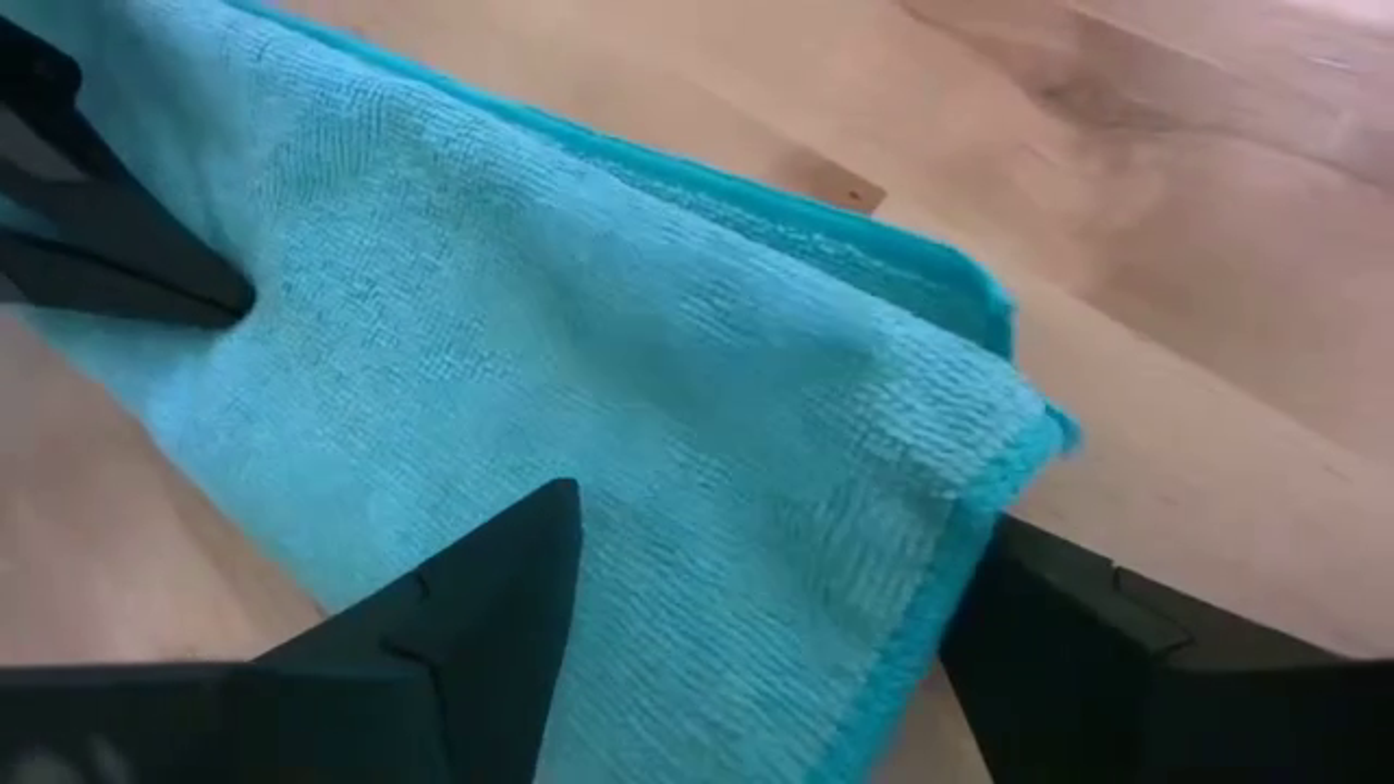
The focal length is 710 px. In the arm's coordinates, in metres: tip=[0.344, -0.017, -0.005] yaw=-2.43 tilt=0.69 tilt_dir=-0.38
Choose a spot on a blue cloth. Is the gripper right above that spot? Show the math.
Blue cloth: pixel (558, 308)
Spot straight below the gripper: (762, 508)
Offset right in the image ≈ -0.037 m
Offset up in the image ≈ 0.036 m
Image right, in the arm's axes = (cos(yaw), sin(yaw)) = (cos(-2.43), sin(-2.43)) = (-0.757, -0.653)
Image up, in the arm's axes = (-sin(yaw), cos(yaw)) = (0.653, -0.757)
Move = offset right · image right + offset up · image up = -0.037 · (-0.757, -0.653) + 0.036 · (0.653, -0.757) = (0.052, -0.003) m
Target = tip + move = (0.344, -0.017) + (0.052, -0.003) = (0.396, -0.020) m
Length of the move = √(0.052² + (-0.003)²) = 0.052 m
Lined up (within 0.02 m)? 0.052 ≥ 0.02, so no
